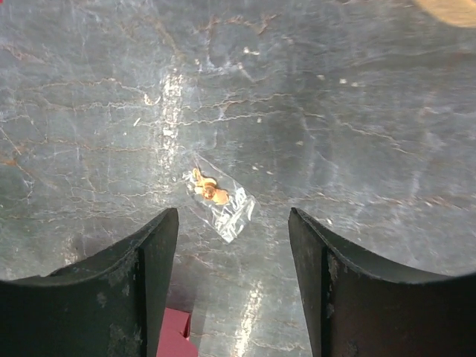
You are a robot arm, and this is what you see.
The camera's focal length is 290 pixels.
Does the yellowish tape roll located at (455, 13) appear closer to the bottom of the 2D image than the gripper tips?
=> No
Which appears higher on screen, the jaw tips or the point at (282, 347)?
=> The jaw tips
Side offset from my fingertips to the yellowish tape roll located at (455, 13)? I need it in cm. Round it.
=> Right 12 centimetres
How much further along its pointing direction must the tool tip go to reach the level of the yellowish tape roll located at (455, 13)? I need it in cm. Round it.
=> Approximately 8 centimetres
